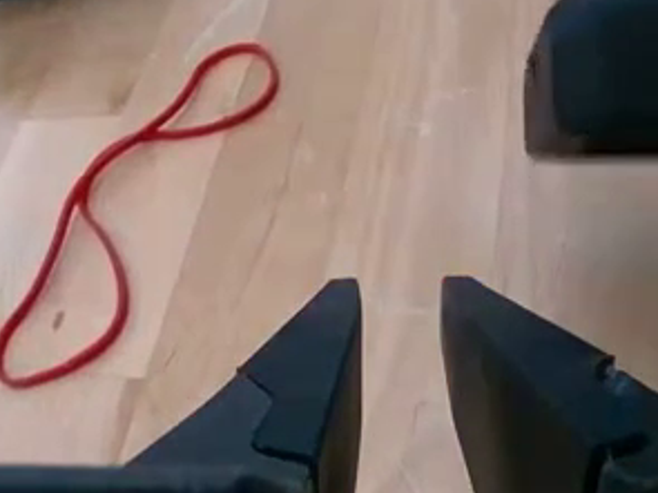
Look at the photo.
**Question:** How far is the spot at pixel [420, 206] from me, looking through this camera?
(a) 80 centimetres
(b) 21 centimetres
(c) 10 centimetres
(d) 41 centimetres
**Answer:** (b) 21 centimetres

**Question:** Which one is closer to the lens, the spot at pixel [123, 159] or the spot at pixel [536, 465], in this image?
(a) the spot at pixel [536, 465]
(b) the spot at pixel [123, 159]
**Answer:** (a) the spot at pixel [536, 465]

**Question:** From where the camera stands, is the spot at pixel [76, 313] or the spot at pixel [235, 420] closer?
(a) the spot at pixel [235, 420]
(b) the spot at pixel [76, 313]
**Answer:** (a) the spot at pixel [235, 420]

**Question:** I need the actual distance from the spot at pixel [536, 465] to the spot at pixel [123, 159], not the on-screen one.
(a) 11 centimetres
(b) 21 centimetres
(c) 6 centimetres
(d) 3 centimetres
**Answer:** (b) 21 centimetres

**Question:** Estimate how far from the lens the spot at pixel [81, 206] is.
(a) 24 centimetres
(b) 10 centimetres
(c) 15 centimetres
(d) 39 centimetres
**Answer:** (a) 24 centimetres

**Question:** Depth to the spot at pixel [188, 184], please.
(a) 112 centimetres
(b) 24 centimetres
(c) 52 centimetres
(d) 11 centimetres
**Answer:** (b) 24 centimetres

**Question:** Any idea how far the spot at pixel [81, 206] is from the spot at pixel [188, 184]? Round it.
**Answer:** 4 centimetres

